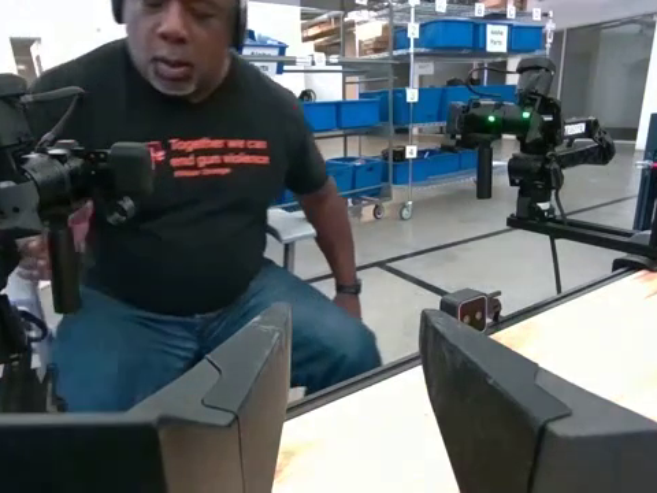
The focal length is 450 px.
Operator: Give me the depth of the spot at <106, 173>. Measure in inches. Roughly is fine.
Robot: 16 in.
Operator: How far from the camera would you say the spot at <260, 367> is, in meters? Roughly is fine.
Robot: Around 0.07 m.
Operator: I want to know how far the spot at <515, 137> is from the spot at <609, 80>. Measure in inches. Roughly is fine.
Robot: That's roughly 162 in.
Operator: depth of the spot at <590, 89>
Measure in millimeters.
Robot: Around 4146 mm.
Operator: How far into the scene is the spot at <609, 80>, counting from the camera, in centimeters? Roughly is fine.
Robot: Approximately 406 cm.
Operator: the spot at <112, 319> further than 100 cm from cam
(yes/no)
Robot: No.
